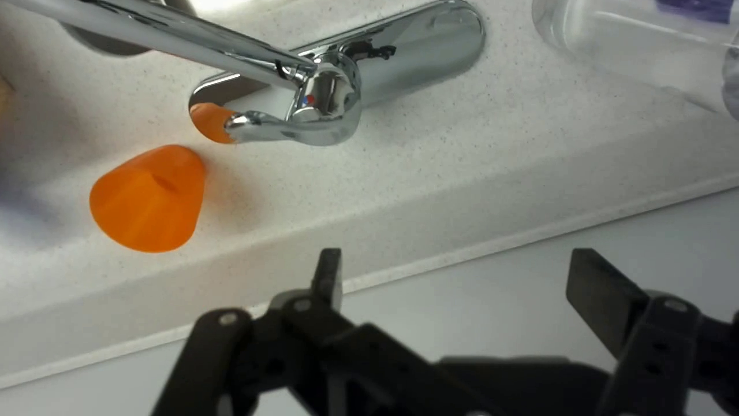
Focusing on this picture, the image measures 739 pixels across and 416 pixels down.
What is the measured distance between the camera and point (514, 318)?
0.398 metres

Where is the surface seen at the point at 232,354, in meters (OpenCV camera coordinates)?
(-0.032, 0.033, 0.097)

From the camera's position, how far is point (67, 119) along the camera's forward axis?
36.7cm

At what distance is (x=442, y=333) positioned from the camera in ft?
1.334

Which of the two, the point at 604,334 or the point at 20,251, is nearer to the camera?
the point at 604,334

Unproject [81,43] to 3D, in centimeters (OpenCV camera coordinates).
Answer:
(-23.1, -13.2, 33.8)

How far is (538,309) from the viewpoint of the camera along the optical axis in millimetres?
398

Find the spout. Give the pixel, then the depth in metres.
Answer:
(190, 37), 0.250 metres

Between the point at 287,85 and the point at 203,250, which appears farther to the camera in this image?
the point at 203,250

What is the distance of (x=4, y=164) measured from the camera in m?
0.385

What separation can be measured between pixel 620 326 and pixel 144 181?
37.9 centimetres

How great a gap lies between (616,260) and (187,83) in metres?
0.434

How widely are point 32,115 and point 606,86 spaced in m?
0.503

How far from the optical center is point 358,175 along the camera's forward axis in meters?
0.413

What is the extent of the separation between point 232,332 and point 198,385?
18 mm

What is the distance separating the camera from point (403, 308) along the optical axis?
1.453 ft

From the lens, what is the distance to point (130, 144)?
1.254 feet

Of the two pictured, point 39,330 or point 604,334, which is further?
point 39,330

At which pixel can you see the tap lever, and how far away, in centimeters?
[262,125], 20.7 centimeters
